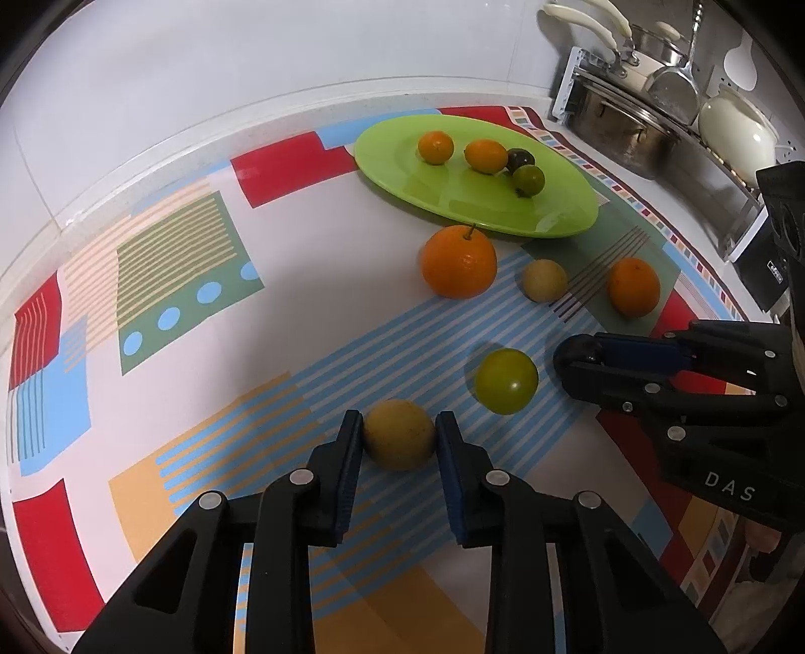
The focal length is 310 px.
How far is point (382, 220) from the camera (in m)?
0.197
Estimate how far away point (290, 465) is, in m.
0.116
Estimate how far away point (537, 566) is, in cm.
4.6
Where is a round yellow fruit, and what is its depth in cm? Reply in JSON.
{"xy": [398, 434], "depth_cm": 10.2}
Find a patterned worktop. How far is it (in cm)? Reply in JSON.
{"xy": [165, 383], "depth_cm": 12.8}
